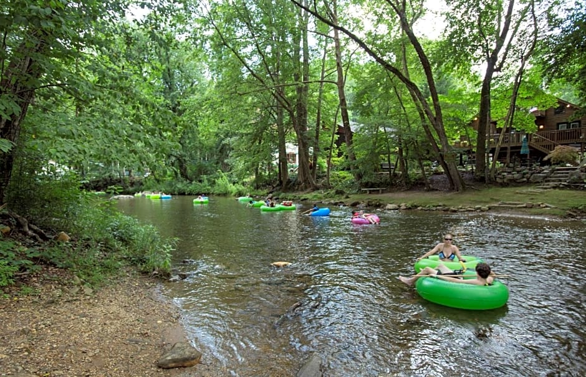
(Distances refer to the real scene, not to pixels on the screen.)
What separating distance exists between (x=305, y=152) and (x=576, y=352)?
20.8 meters

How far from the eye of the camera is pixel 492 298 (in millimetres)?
4840

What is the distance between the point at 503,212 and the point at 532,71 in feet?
31.4

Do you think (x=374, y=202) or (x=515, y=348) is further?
(x=374, y=202)

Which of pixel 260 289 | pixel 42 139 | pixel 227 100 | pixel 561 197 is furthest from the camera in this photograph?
pixel 227 100

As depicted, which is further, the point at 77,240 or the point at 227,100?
the point at 227,100

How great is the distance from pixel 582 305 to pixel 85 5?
8.14 metres

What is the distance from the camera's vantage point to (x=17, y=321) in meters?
3.49

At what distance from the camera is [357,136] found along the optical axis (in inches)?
789

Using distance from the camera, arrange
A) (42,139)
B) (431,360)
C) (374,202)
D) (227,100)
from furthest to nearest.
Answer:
(227,100) → (374,202) → (42,139) → (431,360)

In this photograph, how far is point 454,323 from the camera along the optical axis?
15.0ft

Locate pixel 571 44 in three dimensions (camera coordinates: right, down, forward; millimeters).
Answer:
(9090, -4703, 10914)

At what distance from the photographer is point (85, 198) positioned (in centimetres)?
707

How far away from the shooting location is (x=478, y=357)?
147 inches

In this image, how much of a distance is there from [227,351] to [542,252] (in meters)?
7.69

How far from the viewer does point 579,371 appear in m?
3.46

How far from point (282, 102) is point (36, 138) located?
17.9 metres

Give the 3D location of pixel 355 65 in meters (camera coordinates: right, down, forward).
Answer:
(4.32, -8.51, 23.03)

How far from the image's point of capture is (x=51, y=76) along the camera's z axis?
4328 mm

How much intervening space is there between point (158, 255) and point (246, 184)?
83.2ft

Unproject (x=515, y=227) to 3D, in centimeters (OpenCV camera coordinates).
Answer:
(727, 126, 1093)

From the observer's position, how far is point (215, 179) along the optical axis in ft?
111
